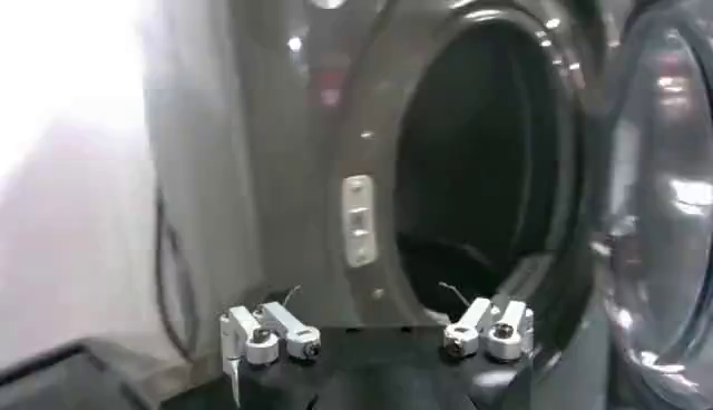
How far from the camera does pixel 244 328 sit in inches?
5.86

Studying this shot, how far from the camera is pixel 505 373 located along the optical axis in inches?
5.11

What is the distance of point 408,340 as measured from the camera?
15.4 centimetres

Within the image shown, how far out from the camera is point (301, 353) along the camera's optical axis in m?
0.139

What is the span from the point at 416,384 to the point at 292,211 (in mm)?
218

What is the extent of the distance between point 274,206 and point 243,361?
19.1 cm

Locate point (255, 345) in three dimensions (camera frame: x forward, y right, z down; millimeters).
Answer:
(138, -38, 51)

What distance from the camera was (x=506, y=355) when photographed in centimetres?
13.4

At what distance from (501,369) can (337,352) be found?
6.2 centimetres

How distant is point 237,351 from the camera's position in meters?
0.150

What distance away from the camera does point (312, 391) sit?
0.124m

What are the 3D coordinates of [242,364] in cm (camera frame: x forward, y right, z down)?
(13.8, -4.4, 5.9)

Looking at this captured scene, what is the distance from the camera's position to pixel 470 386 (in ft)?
0.412

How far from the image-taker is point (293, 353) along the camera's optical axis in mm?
142

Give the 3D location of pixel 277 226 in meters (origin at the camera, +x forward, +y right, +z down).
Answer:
(0.324, -0.070, 0.015)
